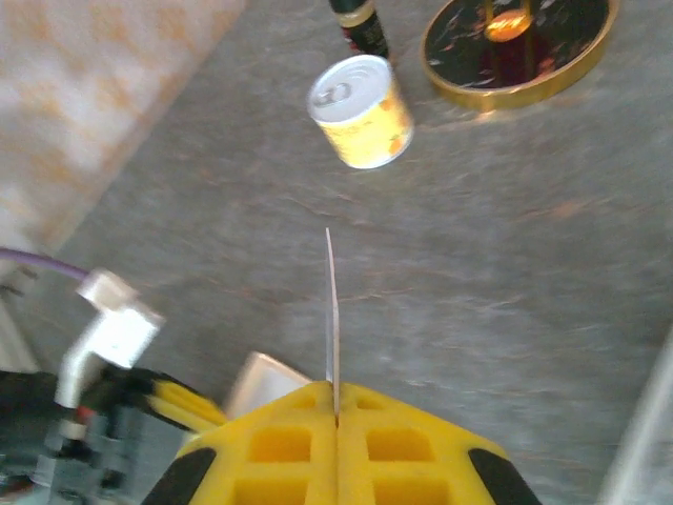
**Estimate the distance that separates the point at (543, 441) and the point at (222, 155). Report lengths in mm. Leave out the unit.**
418

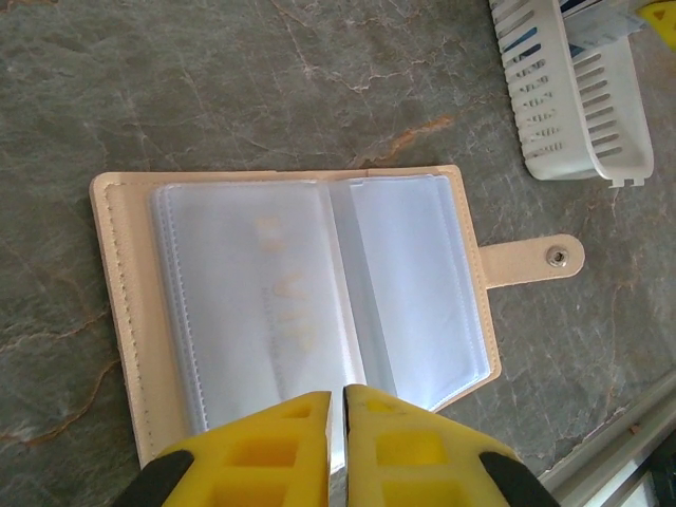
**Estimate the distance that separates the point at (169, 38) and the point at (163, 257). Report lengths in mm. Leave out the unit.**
74

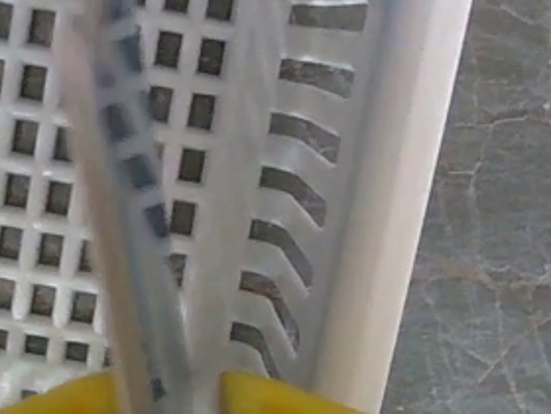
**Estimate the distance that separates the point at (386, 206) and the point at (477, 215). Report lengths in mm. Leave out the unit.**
51

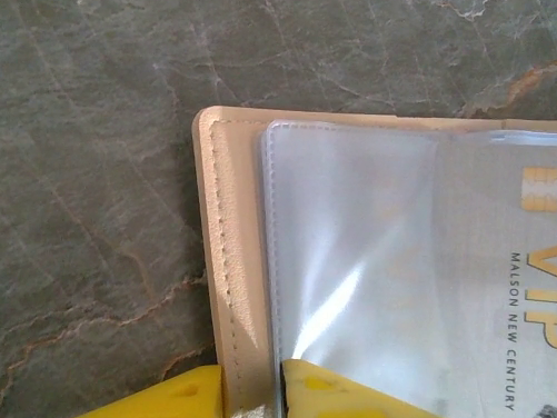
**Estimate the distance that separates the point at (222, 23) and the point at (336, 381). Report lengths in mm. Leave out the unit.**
86

